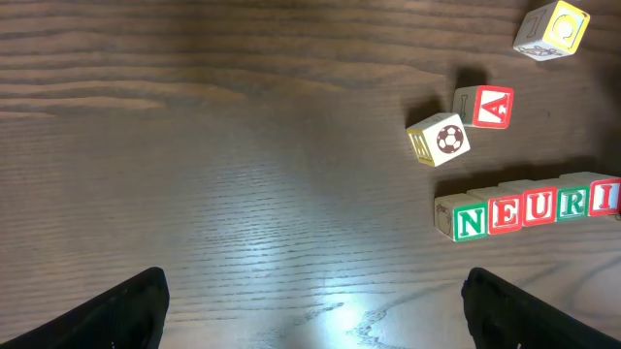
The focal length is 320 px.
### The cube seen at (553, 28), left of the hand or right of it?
right

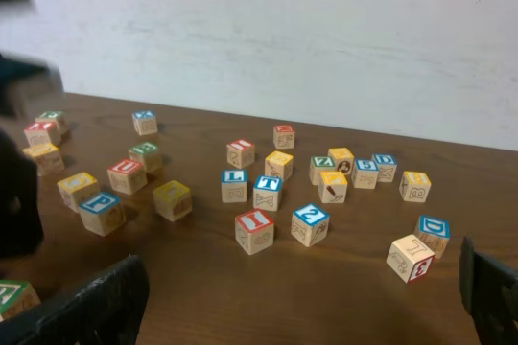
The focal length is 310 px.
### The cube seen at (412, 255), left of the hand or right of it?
right

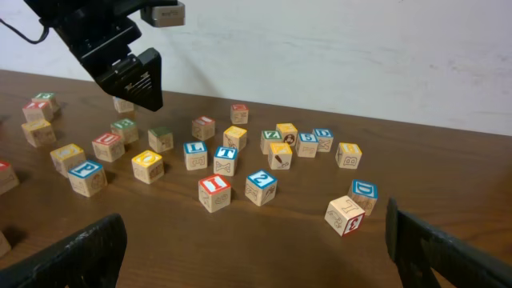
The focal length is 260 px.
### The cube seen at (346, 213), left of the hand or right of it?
right

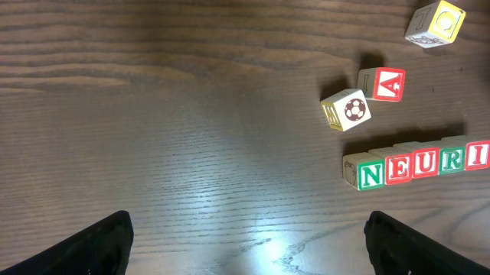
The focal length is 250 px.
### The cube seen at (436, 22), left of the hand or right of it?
right

